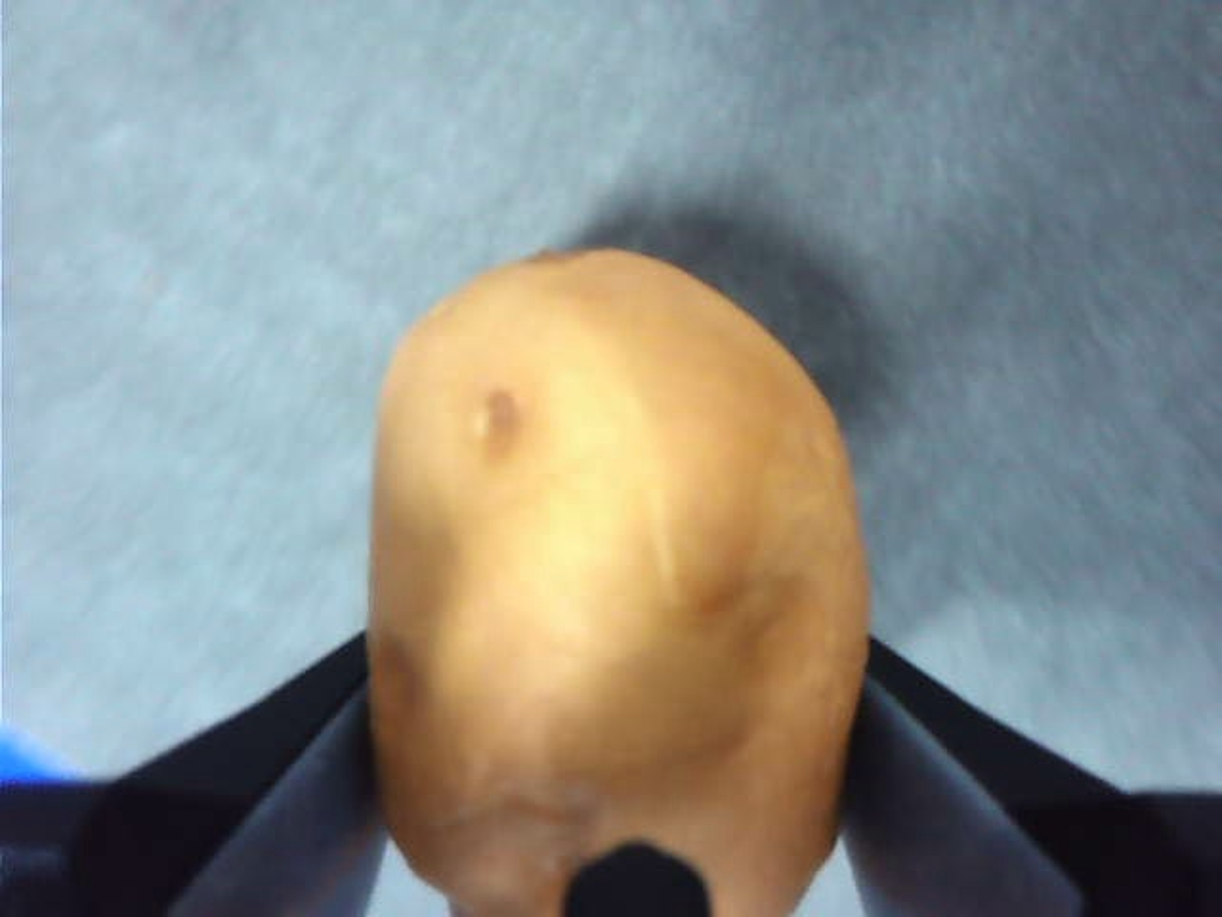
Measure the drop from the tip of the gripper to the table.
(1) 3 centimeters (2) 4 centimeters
(1) 3 centimeters
